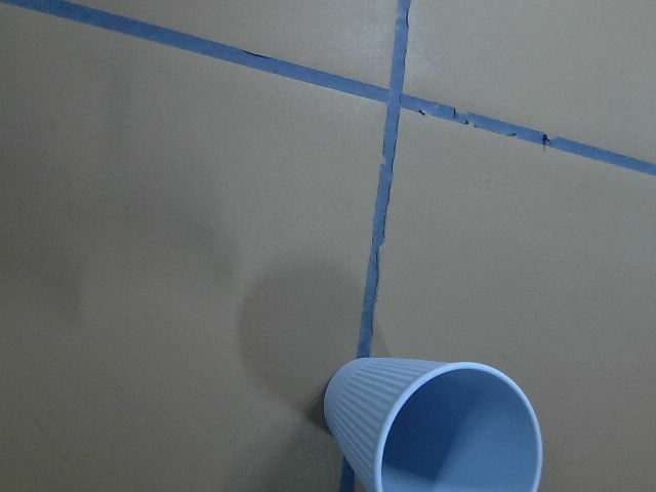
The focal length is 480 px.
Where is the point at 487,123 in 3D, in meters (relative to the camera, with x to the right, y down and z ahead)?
(0.115, -0.091, 0.345)

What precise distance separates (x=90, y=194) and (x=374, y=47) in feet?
0.660

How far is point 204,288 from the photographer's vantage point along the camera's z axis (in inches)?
10.86

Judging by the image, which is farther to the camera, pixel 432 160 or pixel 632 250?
pixel 632 250

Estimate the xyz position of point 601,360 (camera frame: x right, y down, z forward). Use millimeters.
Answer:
(209, 85, 364)

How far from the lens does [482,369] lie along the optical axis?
0.204 meters

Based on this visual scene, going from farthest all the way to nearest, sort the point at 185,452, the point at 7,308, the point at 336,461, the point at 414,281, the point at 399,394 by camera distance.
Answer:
the point at 414,281 → the point at 336,461 → the point at 185,452 → the point at 7,308 → the point at 399,394

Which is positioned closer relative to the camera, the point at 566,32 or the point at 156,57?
the point at 156,57

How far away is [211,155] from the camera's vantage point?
0.924 feet

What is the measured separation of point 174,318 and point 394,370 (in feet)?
0.417

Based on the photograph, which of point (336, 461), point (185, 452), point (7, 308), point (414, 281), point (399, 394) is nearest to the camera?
point (399, 394)

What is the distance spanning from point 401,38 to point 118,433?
30.2cm

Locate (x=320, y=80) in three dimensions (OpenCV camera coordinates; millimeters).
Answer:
(-5, -108, 306)

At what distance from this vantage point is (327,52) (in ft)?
1.014

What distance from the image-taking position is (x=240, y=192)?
0.286 metres

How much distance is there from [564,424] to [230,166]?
0.299 meters

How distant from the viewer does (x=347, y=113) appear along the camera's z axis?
1.020 ft

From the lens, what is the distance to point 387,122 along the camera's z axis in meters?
0.320

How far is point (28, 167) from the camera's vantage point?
0.251 metres

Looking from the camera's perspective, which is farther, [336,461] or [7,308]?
[336,461]

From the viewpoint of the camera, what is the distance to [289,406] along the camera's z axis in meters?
0.287

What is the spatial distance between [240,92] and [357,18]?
0.319ft

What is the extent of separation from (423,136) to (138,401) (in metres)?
0.243
